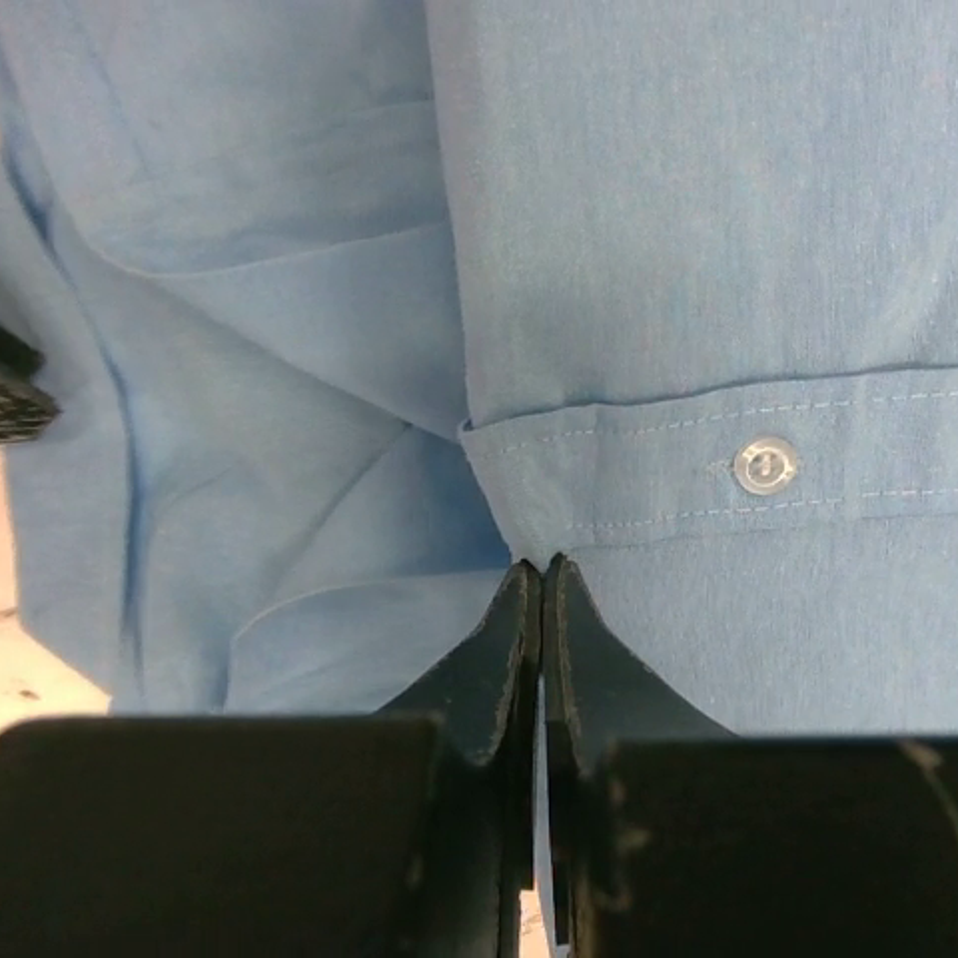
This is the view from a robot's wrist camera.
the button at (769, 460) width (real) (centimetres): 1.3
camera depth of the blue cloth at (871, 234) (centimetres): 15.1
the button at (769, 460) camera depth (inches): 6.3
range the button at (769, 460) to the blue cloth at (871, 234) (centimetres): 4.8
